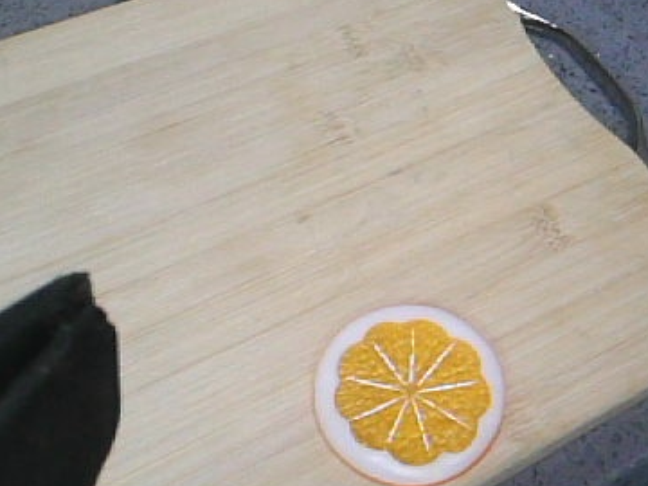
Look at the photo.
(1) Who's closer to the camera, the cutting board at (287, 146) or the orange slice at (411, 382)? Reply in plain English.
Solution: Comparing the cutting board at (287, 146) with the orange slice at (411, 382), the nearer to the camera is the orange slice.
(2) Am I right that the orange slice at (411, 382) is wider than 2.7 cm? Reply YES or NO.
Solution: YES
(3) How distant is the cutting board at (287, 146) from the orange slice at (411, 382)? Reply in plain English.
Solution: A string stretched from the orange slice at (411, 382) to the cutting board at (287, 146) would measure 10.4 cm.
